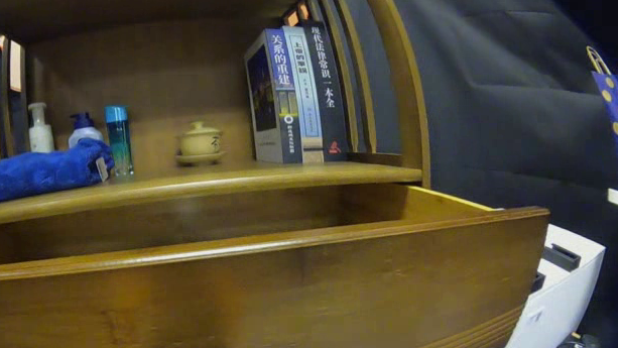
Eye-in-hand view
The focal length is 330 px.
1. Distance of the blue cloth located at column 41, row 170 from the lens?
11.9 inches
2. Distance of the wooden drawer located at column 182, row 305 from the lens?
4.9 inches
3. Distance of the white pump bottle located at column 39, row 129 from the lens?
17.6 inches
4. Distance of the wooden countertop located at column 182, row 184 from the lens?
10.7 inches
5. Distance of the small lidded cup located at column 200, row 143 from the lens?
20.6 inches
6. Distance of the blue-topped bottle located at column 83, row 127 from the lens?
19.0 inches
